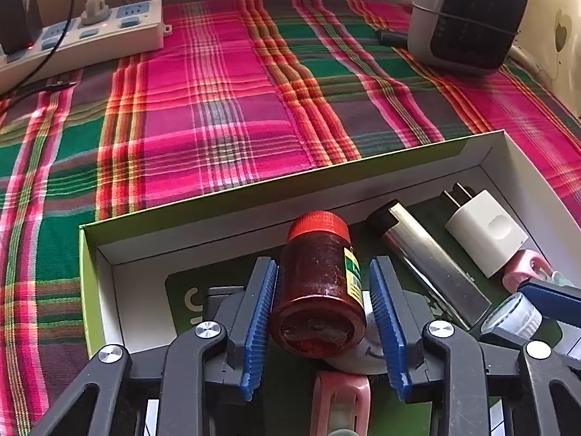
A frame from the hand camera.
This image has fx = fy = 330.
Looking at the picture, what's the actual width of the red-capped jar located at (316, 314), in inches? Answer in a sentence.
The red-capped jar located at (316, 314) is roughly 1.1 inches across.
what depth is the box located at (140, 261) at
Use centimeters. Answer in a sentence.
The depth of the box located at (140, 261) is 13.5 centimeters.
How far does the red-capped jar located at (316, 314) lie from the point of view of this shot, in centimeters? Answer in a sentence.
Measured from the camera, the red-capped jar located at (316, 314) is 9.8 centimeters away.
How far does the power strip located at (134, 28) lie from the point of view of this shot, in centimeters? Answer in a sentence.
From the lens, the power strip located at (134, 28) is about 23.2 centimeters away.
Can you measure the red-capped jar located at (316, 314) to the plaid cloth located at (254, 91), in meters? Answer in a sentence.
The distance from the red-capped jar located at (316, 314) to the plaid cloth located at (254, 91) is 0.180 meters.
